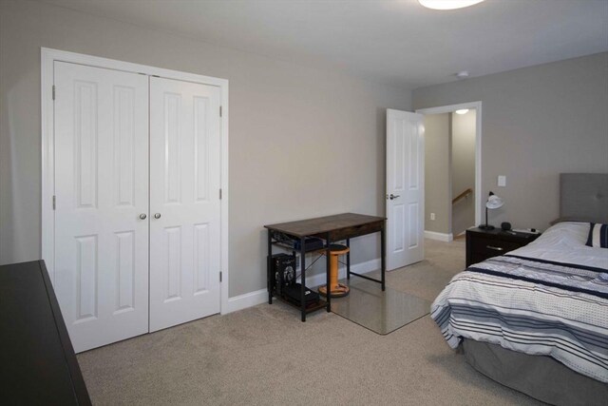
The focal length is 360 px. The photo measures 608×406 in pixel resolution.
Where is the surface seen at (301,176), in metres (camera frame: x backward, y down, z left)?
(-3.76, -0.28, 0.03)

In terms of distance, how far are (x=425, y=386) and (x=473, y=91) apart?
3.52 meters

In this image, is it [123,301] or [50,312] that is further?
[123,301]

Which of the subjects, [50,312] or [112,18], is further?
[112,18]

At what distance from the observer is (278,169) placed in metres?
3.56

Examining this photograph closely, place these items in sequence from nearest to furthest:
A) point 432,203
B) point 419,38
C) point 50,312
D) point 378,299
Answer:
point 50,312
point 419,38
point 378,299
point 432,203

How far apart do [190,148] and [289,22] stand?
1268 mm

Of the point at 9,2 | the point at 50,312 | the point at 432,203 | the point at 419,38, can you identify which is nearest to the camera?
the point at 50,312

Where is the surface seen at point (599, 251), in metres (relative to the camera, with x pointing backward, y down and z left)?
(-2.79, 0.38, -2.31)

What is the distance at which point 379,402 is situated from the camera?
6.61 ft

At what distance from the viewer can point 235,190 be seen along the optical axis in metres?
3.26

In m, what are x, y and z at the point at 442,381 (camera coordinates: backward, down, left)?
(-2.21, 1.10, -0.85)

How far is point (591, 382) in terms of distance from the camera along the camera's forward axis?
1.79 m

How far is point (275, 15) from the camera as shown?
2521mm

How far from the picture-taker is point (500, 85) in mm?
4078

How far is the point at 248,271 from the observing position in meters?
3.40

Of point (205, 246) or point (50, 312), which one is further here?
point (205, 246)

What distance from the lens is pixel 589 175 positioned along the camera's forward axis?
11.2 ft

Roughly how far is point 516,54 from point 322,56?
1.87 m

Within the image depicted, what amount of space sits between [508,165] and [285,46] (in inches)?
112

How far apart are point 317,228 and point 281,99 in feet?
4.40

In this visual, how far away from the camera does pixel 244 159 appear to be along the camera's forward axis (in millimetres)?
3309

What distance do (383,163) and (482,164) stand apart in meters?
1.17
